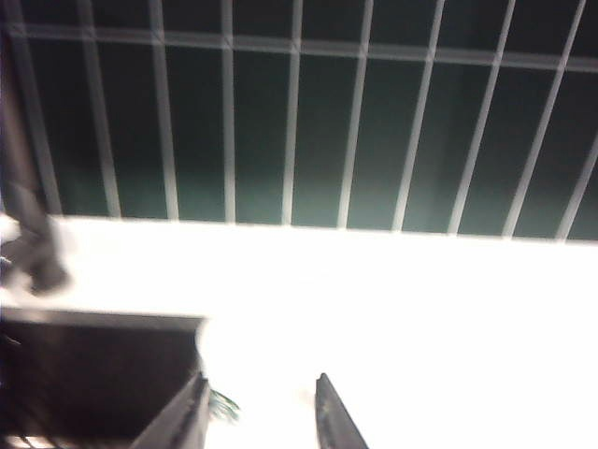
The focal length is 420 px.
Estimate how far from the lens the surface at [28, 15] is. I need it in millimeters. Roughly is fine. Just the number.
466
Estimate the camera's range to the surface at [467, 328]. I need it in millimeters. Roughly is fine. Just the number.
513
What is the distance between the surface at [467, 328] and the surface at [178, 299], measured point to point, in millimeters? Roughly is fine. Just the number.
354
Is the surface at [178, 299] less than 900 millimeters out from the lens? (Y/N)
Y
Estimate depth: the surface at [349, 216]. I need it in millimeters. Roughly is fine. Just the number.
586
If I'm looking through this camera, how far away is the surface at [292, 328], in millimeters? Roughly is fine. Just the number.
495
